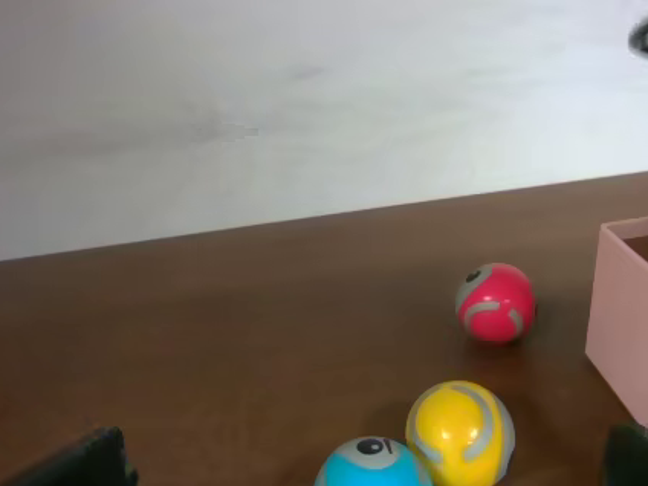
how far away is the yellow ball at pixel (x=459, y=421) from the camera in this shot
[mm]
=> Looks like 250 millimeters.
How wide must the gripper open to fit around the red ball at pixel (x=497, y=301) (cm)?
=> It's about 5.5 centimeters across.
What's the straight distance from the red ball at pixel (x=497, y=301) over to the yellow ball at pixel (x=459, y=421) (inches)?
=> Looks like 4.7 inches.
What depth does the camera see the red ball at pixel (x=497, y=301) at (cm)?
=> The red ball at pixel (x=497, y=301) sits about 34.8 centimeters away.
